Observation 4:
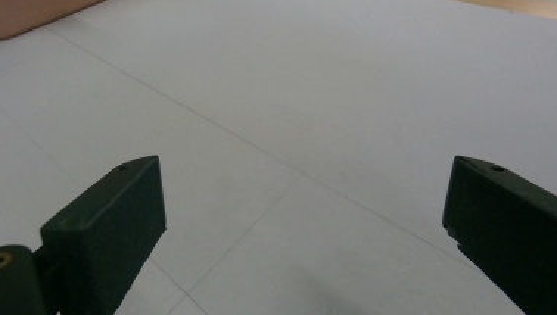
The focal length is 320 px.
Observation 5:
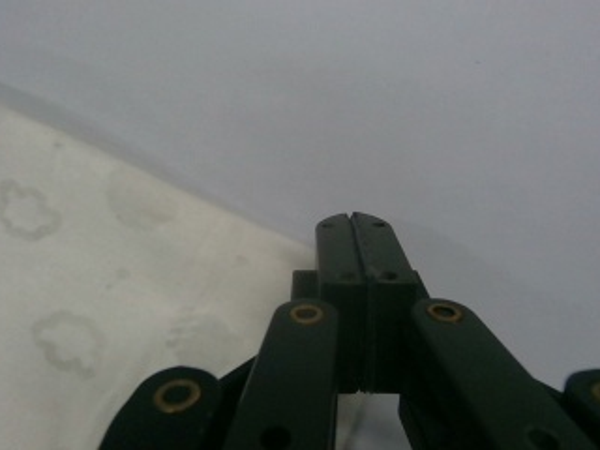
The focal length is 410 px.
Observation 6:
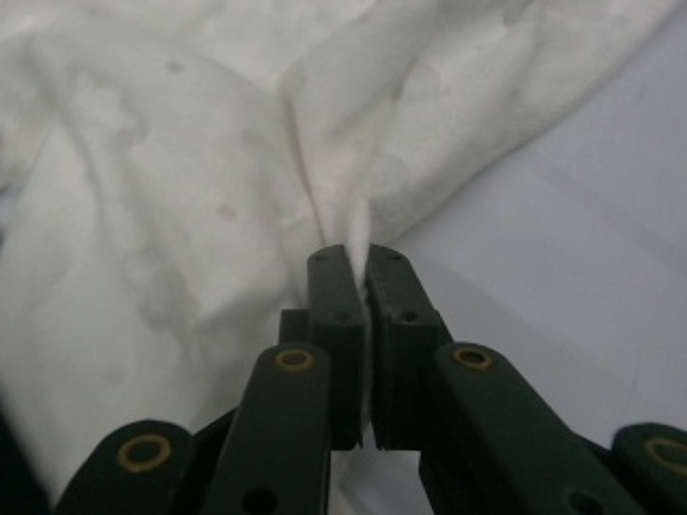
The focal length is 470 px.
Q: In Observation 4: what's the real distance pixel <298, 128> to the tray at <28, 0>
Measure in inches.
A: 13.3
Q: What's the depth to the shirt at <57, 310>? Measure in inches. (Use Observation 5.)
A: 4.3
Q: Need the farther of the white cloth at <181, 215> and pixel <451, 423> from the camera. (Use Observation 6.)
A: white cloth at <181, 215>
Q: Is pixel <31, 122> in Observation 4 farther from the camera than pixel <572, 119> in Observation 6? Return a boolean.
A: True
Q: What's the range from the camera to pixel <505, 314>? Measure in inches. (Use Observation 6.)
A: 5.3
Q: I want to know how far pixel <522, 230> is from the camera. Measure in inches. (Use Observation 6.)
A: 5.5
